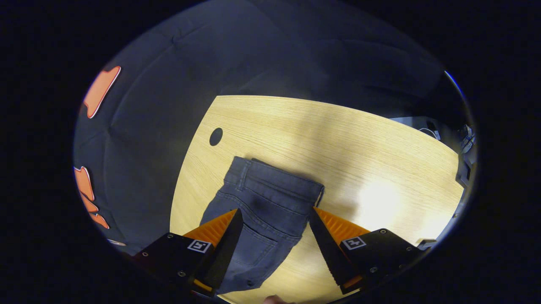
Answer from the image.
- the spot at pixel (178,96) z-depth: 0.278 m
- the spot at pixel (184,165) z-depth: 0.384 m
- the spot at pixel (222,166) z-depth: 0.288 m
- the spot at pixel (168,141) z-depth: 0.323 m
- the spot at pixel (247,84) z-depth: 0.397 m
